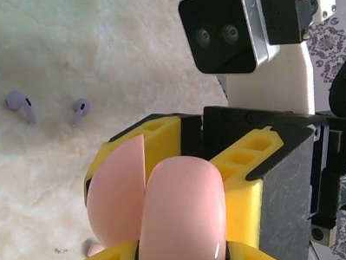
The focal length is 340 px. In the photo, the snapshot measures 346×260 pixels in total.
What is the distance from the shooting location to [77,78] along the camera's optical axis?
376 mm

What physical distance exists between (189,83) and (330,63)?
0.970 feet

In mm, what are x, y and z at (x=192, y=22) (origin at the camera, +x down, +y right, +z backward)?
(-55, 10, -175)

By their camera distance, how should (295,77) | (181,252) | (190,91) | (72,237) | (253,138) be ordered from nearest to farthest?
(181,252) → (253,138) → (295,77) → (72,237) → (190,91)

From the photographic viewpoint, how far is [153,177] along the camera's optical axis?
0.275 ft

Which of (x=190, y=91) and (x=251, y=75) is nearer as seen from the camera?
(x=251, y=75)

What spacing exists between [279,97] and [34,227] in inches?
8.34

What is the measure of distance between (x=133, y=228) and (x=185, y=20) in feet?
0.381

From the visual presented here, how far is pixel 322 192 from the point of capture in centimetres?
15.0

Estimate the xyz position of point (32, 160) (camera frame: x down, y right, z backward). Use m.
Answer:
(0.027, -0.120, -0.293)

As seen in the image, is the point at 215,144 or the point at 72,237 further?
the point at 72,237

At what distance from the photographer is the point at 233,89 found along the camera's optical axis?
0.198m

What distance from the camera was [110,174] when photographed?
11.5 centimetres

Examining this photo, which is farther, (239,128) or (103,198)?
(239,128)

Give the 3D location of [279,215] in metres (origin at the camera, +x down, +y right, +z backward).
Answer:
(0.030, 0.038, -0.119)

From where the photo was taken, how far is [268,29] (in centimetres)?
15.9

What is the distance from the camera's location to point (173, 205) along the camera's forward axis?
75 millimetres

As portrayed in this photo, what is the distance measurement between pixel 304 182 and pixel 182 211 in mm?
72

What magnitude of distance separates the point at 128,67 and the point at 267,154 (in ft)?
1.195

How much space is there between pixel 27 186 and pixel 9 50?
5.15 inches

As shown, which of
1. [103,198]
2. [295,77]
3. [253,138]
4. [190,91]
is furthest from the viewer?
[190,91]

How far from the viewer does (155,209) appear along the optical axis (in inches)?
3.00

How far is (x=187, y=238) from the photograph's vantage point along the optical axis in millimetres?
72
